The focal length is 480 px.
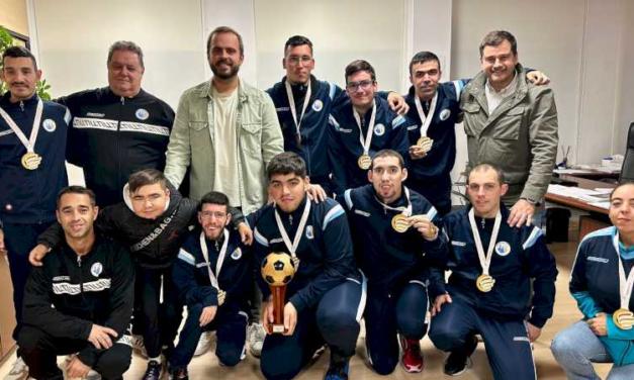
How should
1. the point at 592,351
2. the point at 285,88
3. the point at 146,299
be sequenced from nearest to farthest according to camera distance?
the point at 592,351 < the point at 146,299 < the point at 285,88

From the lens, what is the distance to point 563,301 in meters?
3.79

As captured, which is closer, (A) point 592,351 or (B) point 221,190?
(A) point 592,351

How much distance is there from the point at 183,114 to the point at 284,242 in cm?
100

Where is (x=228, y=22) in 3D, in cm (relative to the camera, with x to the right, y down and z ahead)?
(-106, -199, 571)

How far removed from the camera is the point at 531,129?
2816 millimetres

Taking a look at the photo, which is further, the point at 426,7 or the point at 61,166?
the point at 426,7

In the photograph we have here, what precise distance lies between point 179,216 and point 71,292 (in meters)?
0.66

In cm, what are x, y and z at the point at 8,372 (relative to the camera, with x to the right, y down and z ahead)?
(-179, 106, 279)

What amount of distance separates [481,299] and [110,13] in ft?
17.2

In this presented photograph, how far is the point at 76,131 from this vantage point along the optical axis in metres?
2.91

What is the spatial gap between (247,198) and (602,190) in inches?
135

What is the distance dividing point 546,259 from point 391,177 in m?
0.95

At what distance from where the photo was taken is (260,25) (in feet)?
19.3

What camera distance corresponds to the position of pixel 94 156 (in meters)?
2.87

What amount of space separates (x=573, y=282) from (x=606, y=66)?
533cm

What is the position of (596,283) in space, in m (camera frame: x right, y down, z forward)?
(1.36, 0.46, 2.34)

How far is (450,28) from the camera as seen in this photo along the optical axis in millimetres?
6082

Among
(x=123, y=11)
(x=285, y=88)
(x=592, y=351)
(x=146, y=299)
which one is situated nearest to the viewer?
(x=592, y=351)

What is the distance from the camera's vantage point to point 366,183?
10.4 feet

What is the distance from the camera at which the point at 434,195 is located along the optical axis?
3281 mm

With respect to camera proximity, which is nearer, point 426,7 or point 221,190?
point 221,190

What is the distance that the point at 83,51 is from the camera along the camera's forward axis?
18.5ft
